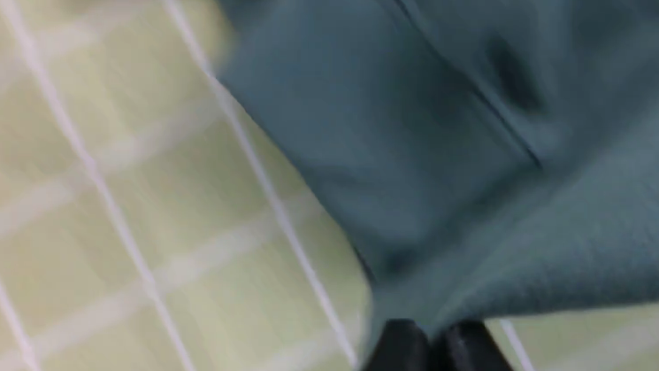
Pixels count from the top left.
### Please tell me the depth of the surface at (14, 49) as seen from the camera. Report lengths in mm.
276 mm

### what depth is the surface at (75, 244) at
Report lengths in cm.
27.0 cm

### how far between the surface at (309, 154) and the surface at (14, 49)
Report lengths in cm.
10.9 cm

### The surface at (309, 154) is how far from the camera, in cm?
24.1 cm

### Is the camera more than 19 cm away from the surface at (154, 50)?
Yes

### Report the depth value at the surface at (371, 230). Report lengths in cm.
24.0 cm

